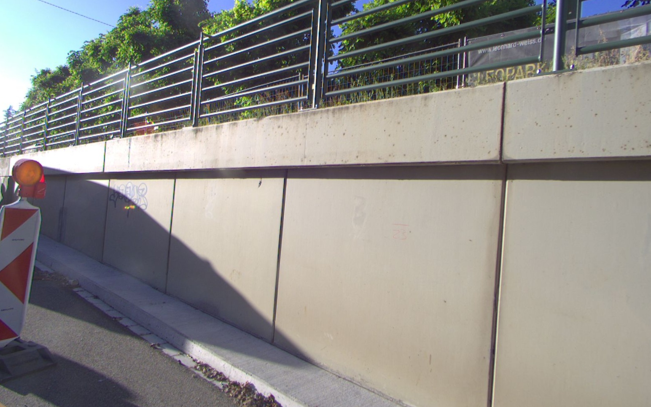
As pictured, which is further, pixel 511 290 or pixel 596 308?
pixel 511 290

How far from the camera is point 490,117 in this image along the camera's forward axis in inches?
108

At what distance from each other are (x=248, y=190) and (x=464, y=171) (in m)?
2.27

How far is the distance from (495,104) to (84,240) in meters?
6.90

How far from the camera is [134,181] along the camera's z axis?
236 inches

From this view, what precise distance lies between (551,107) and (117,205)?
593 cm

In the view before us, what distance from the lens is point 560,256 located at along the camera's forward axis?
2534 mm

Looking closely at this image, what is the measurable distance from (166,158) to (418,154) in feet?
11.5

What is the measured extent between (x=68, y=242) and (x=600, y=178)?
8.11 m

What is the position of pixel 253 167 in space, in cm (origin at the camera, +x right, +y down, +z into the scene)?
(-73, -35, 416)

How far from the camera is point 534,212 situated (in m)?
2.64

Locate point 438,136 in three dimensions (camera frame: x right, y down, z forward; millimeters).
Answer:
(792, -450, 2958)

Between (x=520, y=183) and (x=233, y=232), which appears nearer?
(x=520, y=183)

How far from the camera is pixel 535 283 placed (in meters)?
2.61

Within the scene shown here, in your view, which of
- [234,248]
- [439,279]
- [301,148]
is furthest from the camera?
[234,248]

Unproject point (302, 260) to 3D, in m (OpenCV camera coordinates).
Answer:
(-0.21, 0.50, 3.77)

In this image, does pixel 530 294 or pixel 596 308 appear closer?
pixel 596 308

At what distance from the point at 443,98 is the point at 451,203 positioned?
2.31 ft

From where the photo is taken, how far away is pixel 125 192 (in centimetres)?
619

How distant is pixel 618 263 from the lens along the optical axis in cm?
236

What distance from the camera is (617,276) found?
235 cm

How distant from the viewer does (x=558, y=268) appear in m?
2.53

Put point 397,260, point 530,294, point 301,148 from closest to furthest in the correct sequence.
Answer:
1. point 530,294
2. point 397,260
3. point 301,148
